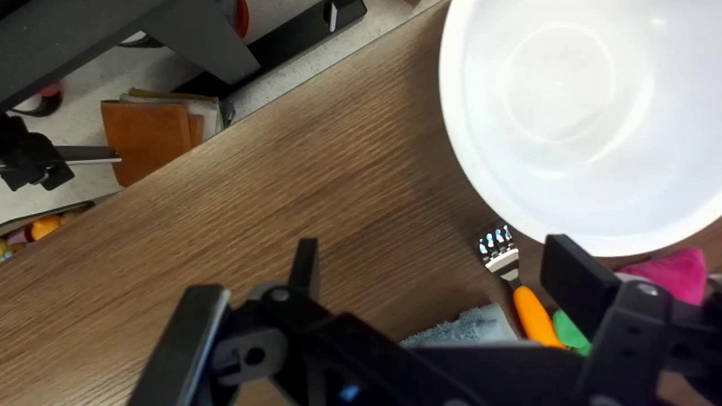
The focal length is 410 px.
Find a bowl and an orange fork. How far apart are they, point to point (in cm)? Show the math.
Bowl: at (563, 84), depth ~ 29.0 cm
Orange fork: at (528, 305), depth ~ 31.1 cm
Difference across the image ~ 16.1 cm
Depth difference = 31.1 - 29.0 = 2.1 cm
Distance = sqrt(difference across the image**2 + depth difference**2) = sqrt(16.1**2 + 2.1**2) = 16.2 cm
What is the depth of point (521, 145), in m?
0.290
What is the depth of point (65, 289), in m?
0.285
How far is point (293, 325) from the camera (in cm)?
10.0
